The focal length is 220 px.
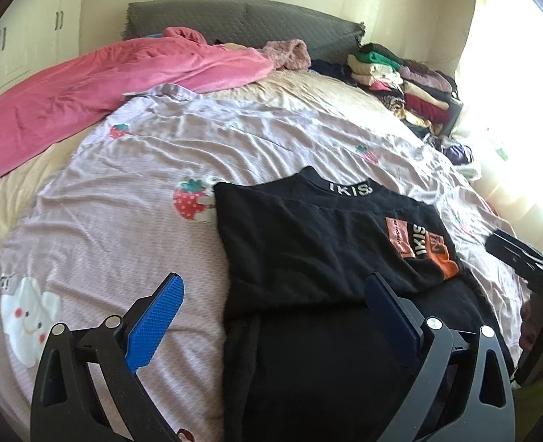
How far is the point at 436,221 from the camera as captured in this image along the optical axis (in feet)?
1.082

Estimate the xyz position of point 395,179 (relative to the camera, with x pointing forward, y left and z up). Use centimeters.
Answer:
(41.7, -26.3, 8.5)

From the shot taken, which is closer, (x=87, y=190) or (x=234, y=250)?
(x=234, y=250)

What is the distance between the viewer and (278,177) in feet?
1.148

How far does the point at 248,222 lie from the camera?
242 mm

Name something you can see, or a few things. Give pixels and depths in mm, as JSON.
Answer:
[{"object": "pink blanket", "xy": [102, 85], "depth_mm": 432}]

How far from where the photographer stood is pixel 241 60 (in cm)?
79.0

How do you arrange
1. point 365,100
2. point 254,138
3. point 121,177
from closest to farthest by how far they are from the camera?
point 121,177
point 254,138
point 365,100

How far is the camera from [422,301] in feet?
0.729

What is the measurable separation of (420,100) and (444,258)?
1.723 m

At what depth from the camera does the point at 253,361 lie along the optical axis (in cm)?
15.4

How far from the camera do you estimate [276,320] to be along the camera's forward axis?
7.37 inches

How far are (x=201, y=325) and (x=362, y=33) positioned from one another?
233.4cm

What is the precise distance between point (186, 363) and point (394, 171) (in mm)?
519

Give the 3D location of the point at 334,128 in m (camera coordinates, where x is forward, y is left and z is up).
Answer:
(0.563, -0.173, 0.255)

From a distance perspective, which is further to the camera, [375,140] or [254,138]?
[375,140]

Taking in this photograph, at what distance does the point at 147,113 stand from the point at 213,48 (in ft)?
1.865

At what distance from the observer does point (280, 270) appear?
211 millimetres
